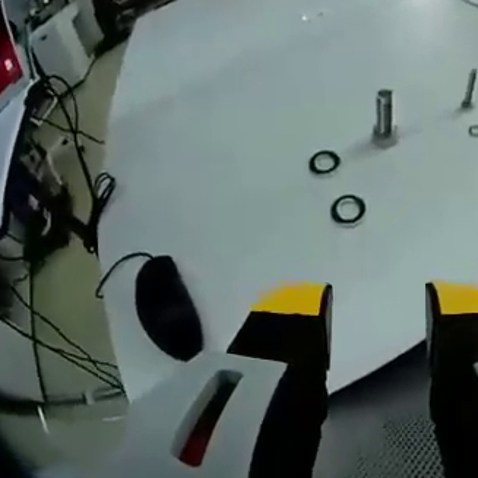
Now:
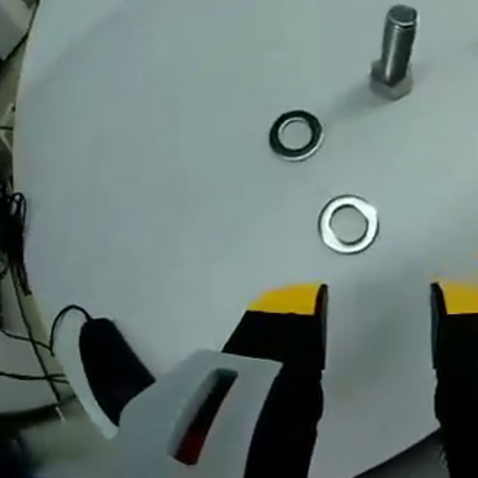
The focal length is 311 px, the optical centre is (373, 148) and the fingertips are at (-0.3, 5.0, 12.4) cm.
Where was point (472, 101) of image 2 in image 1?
[437, 148]
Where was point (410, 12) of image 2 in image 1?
[388, 93]
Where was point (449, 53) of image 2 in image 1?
[427, 119]
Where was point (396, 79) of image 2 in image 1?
[387, 134]
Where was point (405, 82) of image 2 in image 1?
[393, 136]
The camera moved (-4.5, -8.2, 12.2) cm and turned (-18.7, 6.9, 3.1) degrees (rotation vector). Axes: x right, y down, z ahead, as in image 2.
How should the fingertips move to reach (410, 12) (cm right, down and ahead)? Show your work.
Match in image 1: (388, 93)
Lens distortion: large, but it has little effect on this depth
Without the rotation = (388, 93) rotated by (18.7, -6.9, -3.1) degrees = (343, -23)
Shift in x = 343 − 410 = -67 px
Pixels from centre = 343 − 373 = -30 px
Depth = (focal length × move right − pixels from centre × move ahead) ÷ shift = (311 × (-4.5) − (-30) × 12.2) ÷ (-67) = (-1399.5 − (-366)) ÷ (-67) = -1033.5 ÷ (-67) = 15.4 cm
Right of the camera ≈ 1.9 cm
Down from the camera ≈ -7.3 cm
From the fingertips = (right, down, depth) − fingertips = (1.9, -7.3, 15.4) − (-0.3, 5.0, 12.4) = (2.2, -12.3, 3.0) cm
Would the fingertips close on that exact spot? no
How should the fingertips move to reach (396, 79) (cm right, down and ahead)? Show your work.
Match in image 1: (387, 134)
Lens distortion: small
Without the rotation = (387, 134) rotated by (18.7, -6.9, -3.1) degrees = (345, 27)
Shift in y = 27 − 79 = -52 px
Pixels from centre = 27 − 148 = -121 px
Depth = (focal length × move down − pixels from centre × move ahead) ÷ shift = (311 × (-8.2) − (-121) × 12.2) ÷ (-52) = (-2550.2 − (-1476.2)) ÷ (-52) = -1074 ÷ (-52) = 20.7 cm
Right of the camera ≈ 1.6 cm
Down from the camera ≈ -4.7 cm
From the fingertips = (right, down, depth) − fingertips = (1.6, -4.7, 20.7) − (-0.3, 5.0, 12.4) = (1.9, -9.7, 8.3) cm
Would the fingertips close on that exact spot? no
